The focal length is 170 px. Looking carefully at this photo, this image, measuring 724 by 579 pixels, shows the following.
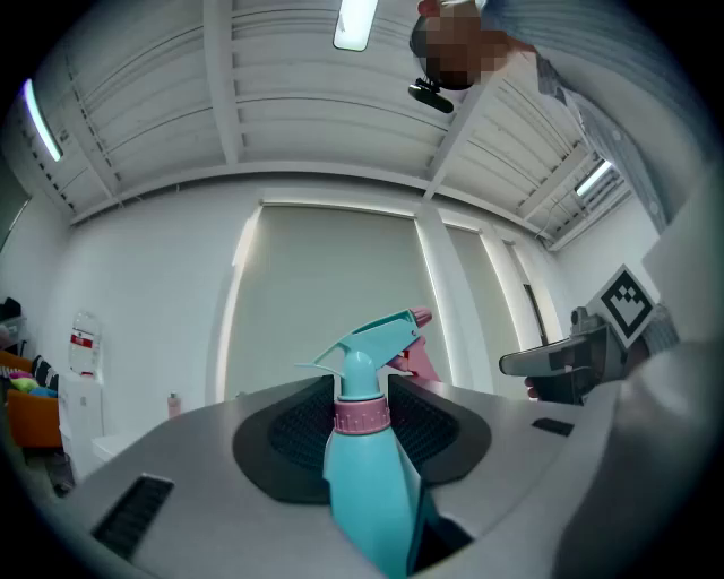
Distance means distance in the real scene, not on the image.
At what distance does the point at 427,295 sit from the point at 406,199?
103.2 cm

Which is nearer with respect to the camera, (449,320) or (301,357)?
(301,357)

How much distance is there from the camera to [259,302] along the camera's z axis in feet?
3.463

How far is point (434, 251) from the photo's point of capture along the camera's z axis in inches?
58.26

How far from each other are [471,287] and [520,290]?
660 millimetres

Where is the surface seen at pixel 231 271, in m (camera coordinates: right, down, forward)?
(-0.900, -0.128, 1.002)

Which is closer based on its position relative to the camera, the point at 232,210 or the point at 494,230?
the point at 232,210

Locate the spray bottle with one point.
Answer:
(368, 499)

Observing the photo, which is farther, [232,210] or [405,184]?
[405,184]

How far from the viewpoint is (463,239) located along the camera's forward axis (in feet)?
6.217

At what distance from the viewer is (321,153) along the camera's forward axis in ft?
4.444

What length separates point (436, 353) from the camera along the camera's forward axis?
3.924 feet

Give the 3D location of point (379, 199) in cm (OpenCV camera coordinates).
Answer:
(17.3, -91.6, 159.1)

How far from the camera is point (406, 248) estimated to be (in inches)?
62.64

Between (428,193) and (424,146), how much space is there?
495 mm

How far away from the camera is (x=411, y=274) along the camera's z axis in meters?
1.462

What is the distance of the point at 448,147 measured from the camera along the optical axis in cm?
121.4

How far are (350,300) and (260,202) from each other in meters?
1.303
